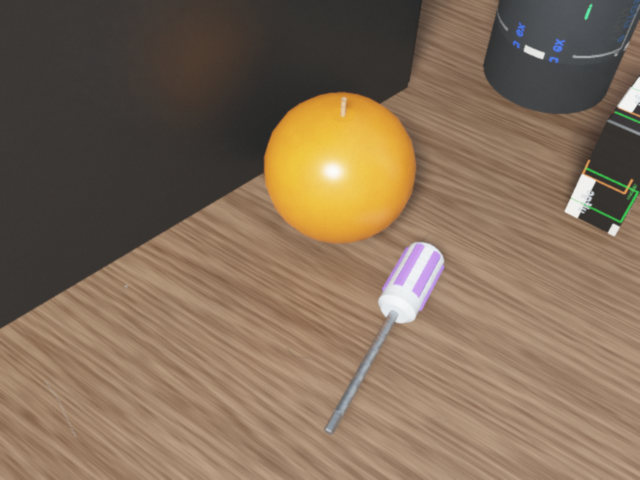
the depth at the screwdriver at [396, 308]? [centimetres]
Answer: 33.4cm
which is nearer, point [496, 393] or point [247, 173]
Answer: Point [496, 393]
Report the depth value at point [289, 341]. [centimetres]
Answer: 34.0cm
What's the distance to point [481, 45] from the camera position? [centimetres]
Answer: 50.0cm
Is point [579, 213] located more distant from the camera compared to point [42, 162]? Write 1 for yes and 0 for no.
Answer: 1
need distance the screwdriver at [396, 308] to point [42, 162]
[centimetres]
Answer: 17.8cm
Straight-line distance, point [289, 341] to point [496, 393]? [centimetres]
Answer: 10.4cm
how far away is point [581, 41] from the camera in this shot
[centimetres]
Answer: 40.9cm
